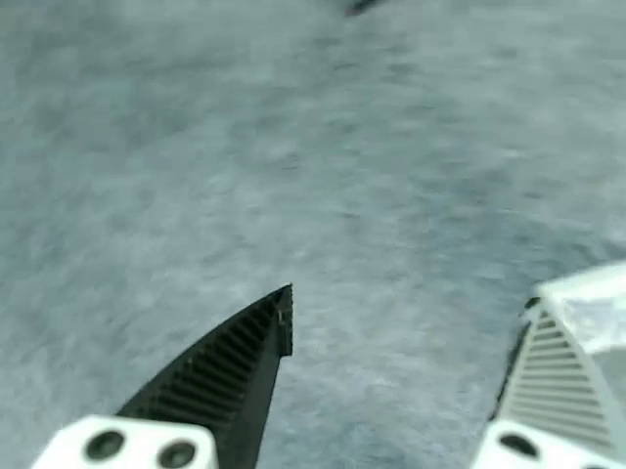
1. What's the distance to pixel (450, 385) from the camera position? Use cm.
~21.6cm
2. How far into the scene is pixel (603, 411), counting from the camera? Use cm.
~7.9cm
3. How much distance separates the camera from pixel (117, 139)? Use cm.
~21.2cm
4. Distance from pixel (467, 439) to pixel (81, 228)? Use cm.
~21.8cm
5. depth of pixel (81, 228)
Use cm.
~22.2cm
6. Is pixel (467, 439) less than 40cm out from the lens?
yes
